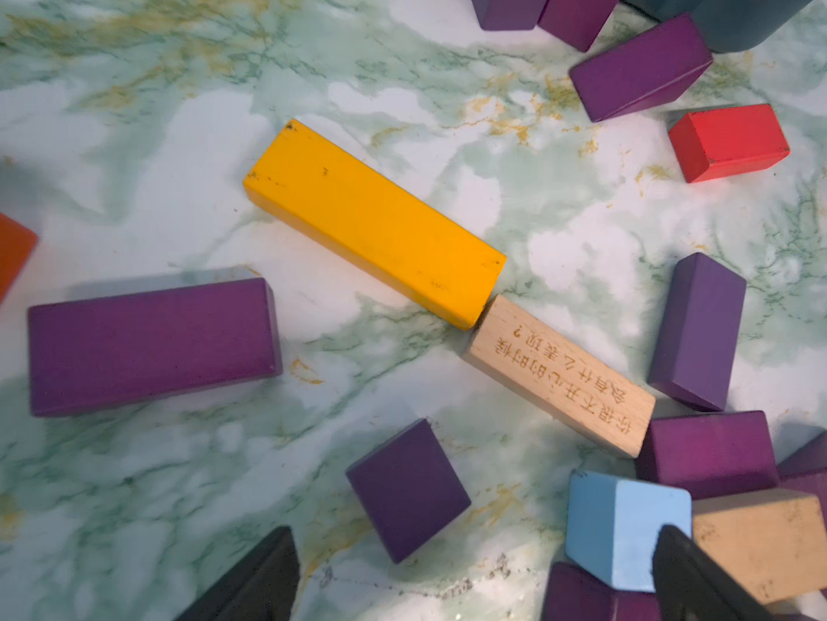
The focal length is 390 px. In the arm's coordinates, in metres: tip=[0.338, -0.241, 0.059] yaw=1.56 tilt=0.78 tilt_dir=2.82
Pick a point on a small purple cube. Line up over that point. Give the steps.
Small purple cube: pixel (406, 490)
Going straight down, the gripper lands at: (438, 519)
Gap right in the picture ≈ -0.010 m
Gap up in the picture ≈ 0.009 m
Picture right, in the arm's axes = (cos(yaw), sin(yaw)) = (cos(1.56), sin(1.56)) = (0.011, 1.000)
Picture up, in the arm's axes = (-sin(yaw), cos(yaw)) = (-1.000, 0.011)
Move = gap right × picture right + gap up × picture up = -0.010 × (0.011, 1.000) + 0.009 × (-1.000, 0.011) = (-0.009, -0.010) m
New position = tip + move = (0.338, -0.241) + (-0.009, -0.010) = (0.329, -0.251) m
Distance to move = √((-0.009)² + (-0.010)²) = 0.013 m
Lined up before moving (within 0.02 m)? 0.013 < 0.02, so yes
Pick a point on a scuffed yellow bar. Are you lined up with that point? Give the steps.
Scuffed yellow bar: pixel (374, 222)
Going straight down, the gripper lands at: (438, 519)
Gap right in the picture ≈ -0.025 m
Gap up in the picture ≈ 0.094 m
Picture right, in the arm's axes = (cos(yaw), sin(yaw)) = (cos(1.56), sin(1.56)) = (0.011, 1.000)
Picture up, in the arm's axes = (-sin(yaw), cos(yaw)) = (-1.000, 0.011)
Move = gap right × picture right + gap up × picture up = -0.025 × (0.011, 1.000) + 0.094 × (-1.000, 0.011) = (-0.094, -0.024) m
New position = tip + move = (0.338, -0.241) + (-0.094, -0.024) = (0.244, -0.265) m
Distance to move = √((-0.094)² + (-0.024)²) = 0.097 m
Lined up (within 0.02 m)? 0.097 ≥ 0.02, so no
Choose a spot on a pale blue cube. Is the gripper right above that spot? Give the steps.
Pale blue cube: pixel (616, 528)
Going straight down, the gripper lands at: (438, 519)
Gap right in the picture ≈ 0.054 m
Gap up in the picture ≈ -0.002 m
Picture right, in the arm's axes = (cos(yaw), sin(yaw)) = (cos(1.56), sin(1.56)) = (0.011, 1.000)
Picture up, in the arm's axes = (-sin(yaw), cos(yaw)) = (-1.000, 0.011)
Move = gap right × picture right + gap up × picture up = 0.054 × (0.011, 1.000) + (-0.002) × (-1.000, 0.011) = (0.003, 0.054) m
New position = tip + move = (0.338, -0.241) + (0.003, 0.054) = (0.341, -0.187) m
Distance to move = √(0.003² + 0.054²) = 0.054 m
Lined up (within 0.02 m)? 0.054 ≥ 0.02, so no
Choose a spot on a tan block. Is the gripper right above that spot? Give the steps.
Tan block: pixel (555, 374)
Going straight down, the gripper lands at: (438, 519)
Gap right in the picture ≈ 0.044 m
Gap up in the picture ≈ 0.045 m
Picture right, in the arm's axes = (cos(yaw), sin(yaw)) = (cos(1.56), sin(1.56)) = (0.011, 1.000)
Picture up, in the arm's axes = (-sin(yaw), cos(yaw)) = (-1.000, 0.011)
Move = gap right × picture right + gap up × picture up = 0.044 × (0.011, 1.000) + 0.045 × (-1.000, 0.011) = (-0.045, 0.044) m
New position = tip + move = (0.338, -0.241) + (-0.045, 0.044) = (0.293, -0.197) m
Distance to move = √((-0.045)² + 0.044²) = 0.063 m
Lined up (within 0.02 m)? 0.063 ≥ 0.02, so no
